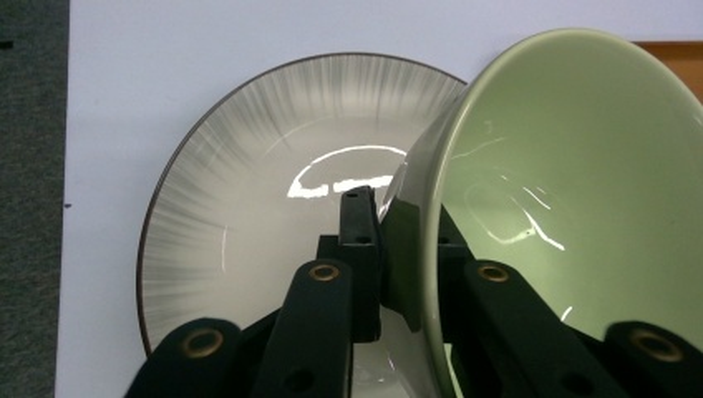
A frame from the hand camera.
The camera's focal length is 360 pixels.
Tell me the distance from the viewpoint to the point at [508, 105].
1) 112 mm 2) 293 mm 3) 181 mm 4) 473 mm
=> 1)
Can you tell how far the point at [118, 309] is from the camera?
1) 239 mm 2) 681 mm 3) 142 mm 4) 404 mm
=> 3)
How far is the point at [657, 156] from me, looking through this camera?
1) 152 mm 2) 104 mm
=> 2)
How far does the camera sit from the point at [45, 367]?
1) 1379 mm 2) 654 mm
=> 2)
